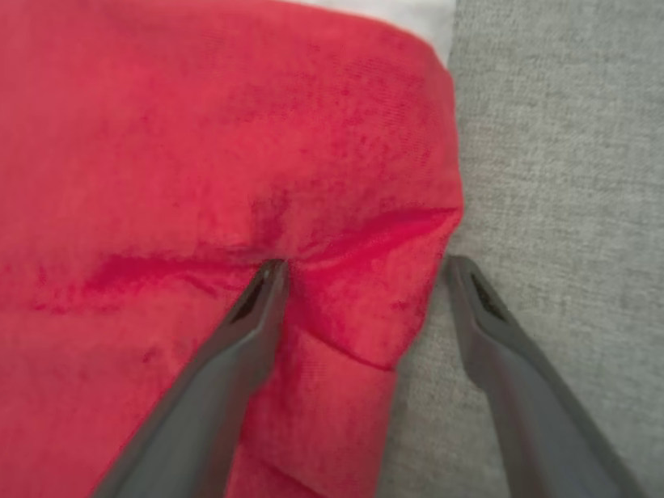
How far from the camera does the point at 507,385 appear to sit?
0.071 meters

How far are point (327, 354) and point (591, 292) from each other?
2.45 inches

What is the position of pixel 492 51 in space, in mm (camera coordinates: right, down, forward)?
(44, -55, 106)

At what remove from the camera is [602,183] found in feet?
0.298

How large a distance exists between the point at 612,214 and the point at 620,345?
0.097 feet

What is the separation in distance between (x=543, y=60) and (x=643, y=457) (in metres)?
0.097

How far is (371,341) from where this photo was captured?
0.310 feet

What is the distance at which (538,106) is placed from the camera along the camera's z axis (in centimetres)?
9.9

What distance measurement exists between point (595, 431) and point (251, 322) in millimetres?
65

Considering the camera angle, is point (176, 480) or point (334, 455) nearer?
point (176, 480)

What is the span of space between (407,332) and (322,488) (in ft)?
0.132

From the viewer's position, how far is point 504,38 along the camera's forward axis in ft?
0.349

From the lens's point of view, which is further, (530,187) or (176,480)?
(530,187)

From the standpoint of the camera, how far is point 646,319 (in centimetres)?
8.3

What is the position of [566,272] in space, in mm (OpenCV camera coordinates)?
(54, 5, 89)

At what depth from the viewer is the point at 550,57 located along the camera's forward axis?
10.1 cm

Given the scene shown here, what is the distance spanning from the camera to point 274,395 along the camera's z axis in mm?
98

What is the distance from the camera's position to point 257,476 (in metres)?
0.096

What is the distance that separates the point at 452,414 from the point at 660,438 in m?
0.042

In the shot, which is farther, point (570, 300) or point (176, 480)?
point (570, 300)

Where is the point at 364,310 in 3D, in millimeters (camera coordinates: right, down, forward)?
(8, 15, 96)
